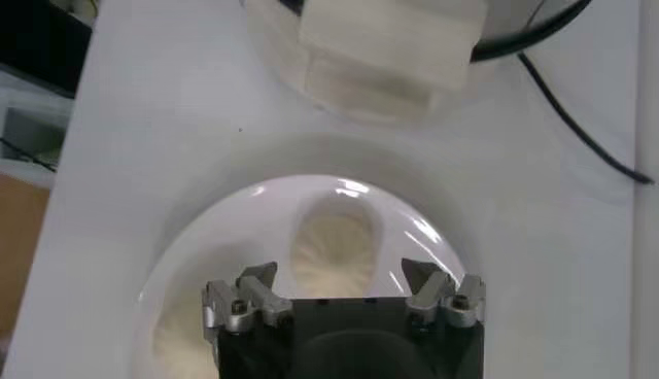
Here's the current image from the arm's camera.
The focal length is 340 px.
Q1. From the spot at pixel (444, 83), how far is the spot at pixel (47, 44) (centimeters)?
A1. 89.5

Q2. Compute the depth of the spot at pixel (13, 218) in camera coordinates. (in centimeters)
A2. 97.9

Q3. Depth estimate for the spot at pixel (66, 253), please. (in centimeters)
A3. 31.3

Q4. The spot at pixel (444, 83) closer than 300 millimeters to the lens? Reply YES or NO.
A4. YES

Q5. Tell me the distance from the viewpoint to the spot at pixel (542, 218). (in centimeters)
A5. 36.4

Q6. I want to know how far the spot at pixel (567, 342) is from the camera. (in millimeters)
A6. 350

